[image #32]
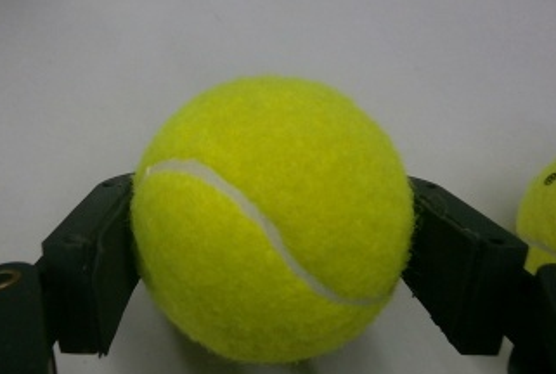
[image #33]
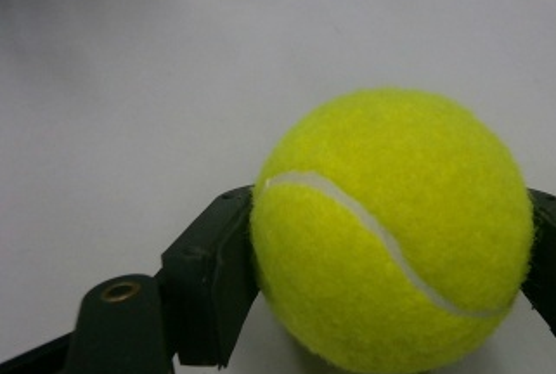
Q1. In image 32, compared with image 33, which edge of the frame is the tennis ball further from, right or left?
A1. right

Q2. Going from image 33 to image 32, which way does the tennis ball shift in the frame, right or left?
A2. left

